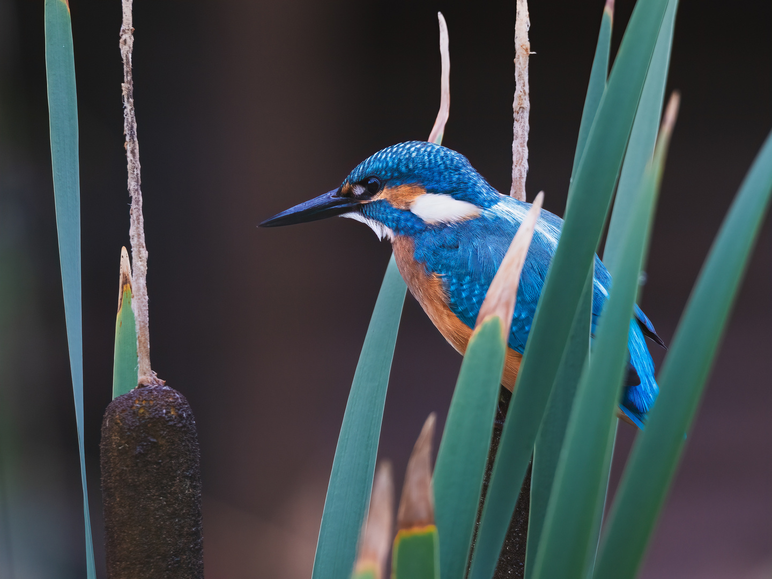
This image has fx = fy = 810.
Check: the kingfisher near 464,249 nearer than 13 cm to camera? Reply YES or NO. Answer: NO
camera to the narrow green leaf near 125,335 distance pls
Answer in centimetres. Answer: about 24.3 cm
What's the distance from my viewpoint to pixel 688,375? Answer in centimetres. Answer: about 16.3 cm
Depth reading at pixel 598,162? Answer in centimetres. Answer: about 18.2 cm
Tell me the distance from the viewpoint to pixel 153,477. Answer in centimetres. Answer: about 20.8 cm
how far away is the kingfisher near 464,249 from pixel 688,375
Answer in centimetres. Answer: about 12.1 cm
